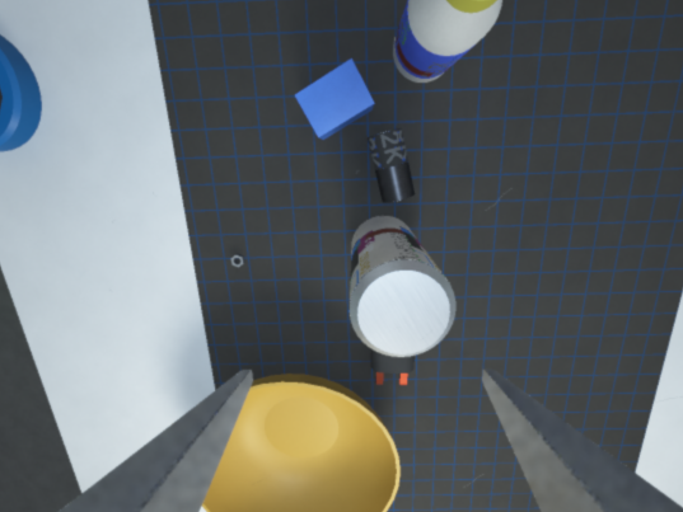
Question: Tell me which of the bottle at x=450, y=12 and the block at x=335, y=99 sits nearer to the lens.
Answer: The bottle.

Question: Do you think the spot at x=280, y=417 or the battery at x=391, y=165 is closer to the camera?
Answer: The battery at x=391, y=165.

Question: How far is the spot at x=262, y=234 from where the picture was taken?
Answer: 11.8 inches.

